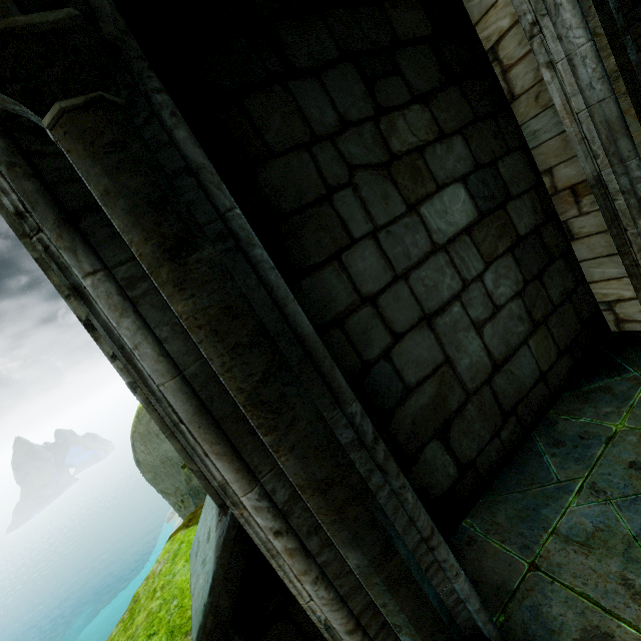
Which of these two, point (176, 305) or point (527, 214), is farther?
point (527, 214)

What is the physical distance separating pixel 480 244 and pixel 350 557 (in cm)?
238

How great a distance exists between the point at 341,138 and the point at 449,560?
248cm

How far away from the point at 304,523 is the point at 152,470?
4.94 metres

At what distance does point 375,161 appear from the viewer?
7.45 feet

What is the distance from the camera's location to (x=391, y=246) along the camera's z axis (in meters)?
2.27

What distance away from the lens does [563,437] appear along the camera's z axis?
8.18 ft

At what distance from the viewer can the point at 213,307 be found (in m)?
1.08

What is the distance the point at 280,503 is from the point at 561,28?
145 inches

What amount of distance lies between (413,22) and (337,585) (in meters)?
3.67

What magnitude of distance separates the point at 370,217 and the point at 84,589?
380ft

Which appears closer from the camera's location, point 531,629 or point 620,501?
point 531,629

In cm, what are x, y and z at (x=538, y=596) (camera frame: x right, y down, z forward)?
(117, 149, 173)

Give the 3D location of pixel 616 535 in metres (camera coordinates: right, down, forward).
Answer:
(1.64, 1.19, 1.78)

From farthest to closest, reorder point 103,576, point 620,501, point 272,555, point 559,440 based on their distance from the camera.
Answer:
1. point 103,576
2. point 559,440
3. point 620,501
4. point 272,555

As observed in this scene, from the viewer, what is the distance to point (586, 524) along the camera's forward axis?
1899 millimetres

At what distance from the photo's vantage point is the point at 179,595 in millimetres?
2605

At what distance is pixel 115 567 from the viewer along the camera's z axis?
79375mm

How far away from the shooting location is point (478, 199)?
2645 mm

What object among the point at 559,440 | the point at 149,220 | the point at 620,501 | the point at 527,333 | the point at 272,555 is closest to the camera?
the point at 149,220

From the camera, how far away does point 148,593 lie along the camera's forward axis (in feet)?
9.47

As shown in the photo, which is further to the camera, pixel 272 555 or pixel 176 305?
pixel 272 555

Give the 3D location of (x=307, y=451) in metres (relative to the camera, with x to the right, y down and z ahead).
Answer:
(-0.05, 0.48, 1.17)
